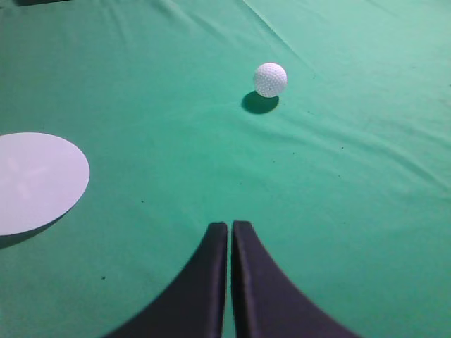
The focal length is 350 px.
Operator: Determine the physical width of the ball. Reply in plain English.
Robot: From the image, the width of the ball is estimated at 3.8cm.
